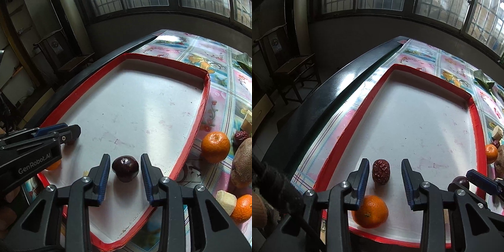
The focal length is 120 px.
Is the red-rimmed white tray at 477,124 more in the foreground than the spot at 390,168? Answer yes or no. No.
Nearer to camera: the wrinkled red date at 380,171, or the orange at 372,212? orange
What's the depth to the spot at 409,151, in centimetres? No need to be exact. 15
